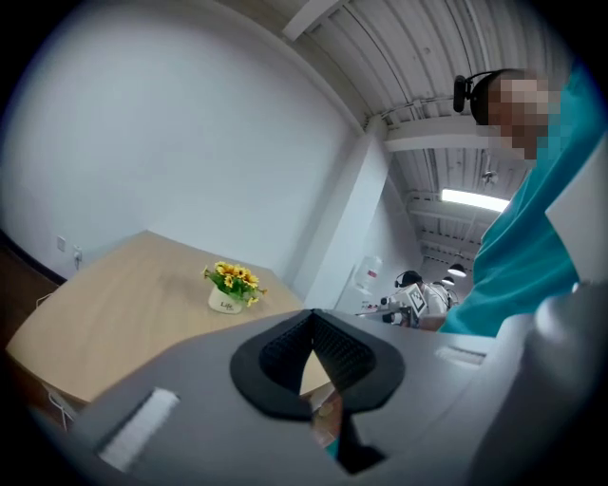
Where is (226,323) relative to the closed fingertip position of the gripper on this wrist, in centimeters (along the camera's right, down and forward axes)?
(-26.9, 21.3, 28.6)

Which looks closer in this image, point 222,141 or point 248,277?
point 248,277

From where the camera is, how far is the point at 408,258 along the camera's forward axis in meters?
3.540

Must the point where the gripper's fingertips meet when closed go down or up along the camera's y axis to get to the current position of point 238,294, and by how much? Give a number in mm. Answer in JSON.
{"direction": "down", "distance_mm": 120}

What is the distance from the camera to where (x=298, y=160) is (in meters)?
1.182

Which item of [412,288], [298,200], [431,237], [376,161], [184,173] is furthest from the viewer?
[431,237]

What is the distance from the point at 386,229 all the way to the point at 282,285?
221.8 cm

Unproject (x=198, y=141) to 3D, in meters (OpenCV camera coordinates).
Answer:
(-0.725, -0.671, 0.706)

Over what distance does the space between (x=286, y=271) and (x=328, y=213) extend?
73.2 centimetres

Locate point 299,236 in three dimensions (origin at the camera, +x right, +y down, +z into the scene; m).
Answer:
(-0.067, -0.049, 1.384)

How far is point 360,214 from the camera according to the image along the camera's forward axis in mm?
1459

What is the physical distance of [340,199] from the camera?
138.6 centimetres

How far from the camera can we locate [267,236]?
3.922 feet

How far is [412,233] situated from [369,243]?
225.5 cm

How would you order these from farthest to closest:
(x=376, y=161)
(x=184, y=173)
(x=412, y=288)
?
(x=376, y=161), (x=184, y=173), (x=412, y=288)

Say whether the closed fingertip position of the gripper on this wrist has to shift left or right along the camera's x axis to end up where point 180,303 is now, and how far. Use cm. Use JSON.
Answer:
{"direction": "left", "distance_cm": 41.7}

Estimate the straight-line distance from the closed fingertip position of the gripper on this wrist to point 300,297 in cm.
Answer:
132.6

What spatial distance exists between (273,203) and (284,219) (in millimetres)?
177

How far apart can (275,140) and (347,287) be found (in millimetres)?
1803

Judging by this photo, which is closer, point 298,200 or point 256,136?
point 256,136

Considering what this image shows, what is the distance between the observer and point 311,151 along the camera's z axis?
122.3cm

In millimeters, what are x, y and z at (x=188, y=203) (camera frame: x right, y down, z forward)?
(-792, -258, 787)

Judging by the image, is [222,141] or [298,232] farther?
[298,232]

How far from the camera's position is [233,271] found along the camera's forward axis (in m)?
0.446

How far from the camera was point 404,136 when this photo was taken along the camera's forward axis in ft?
4.014

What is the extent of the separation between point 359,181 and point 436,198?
2.251m

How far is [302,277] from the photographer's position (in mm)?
1407
